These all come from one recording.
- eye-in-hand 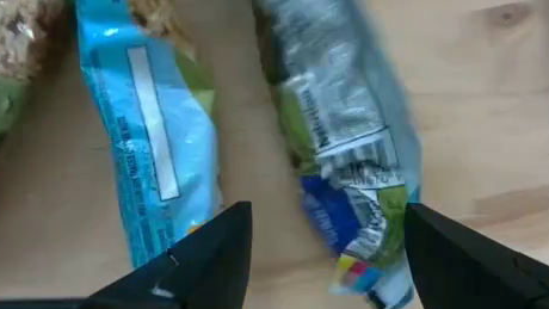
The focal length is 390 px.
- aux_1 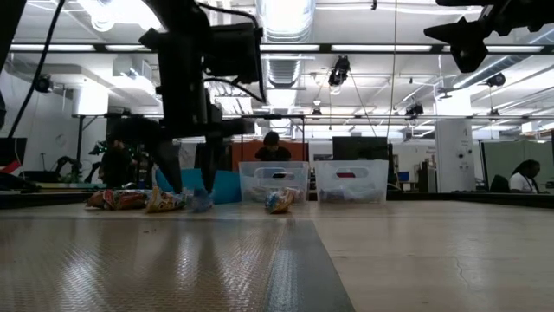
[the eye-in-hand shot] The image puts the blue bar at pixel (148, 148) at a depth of 11 cm.
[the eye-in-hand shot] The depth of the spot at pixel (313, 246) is 14 cm.
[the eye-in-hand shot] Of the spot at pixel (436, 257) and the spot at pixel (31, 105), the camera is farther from the spot at pixel (31, 105).
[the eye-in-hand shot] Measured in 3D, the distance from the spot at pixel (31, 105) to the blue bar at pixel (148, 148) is 5 cm.
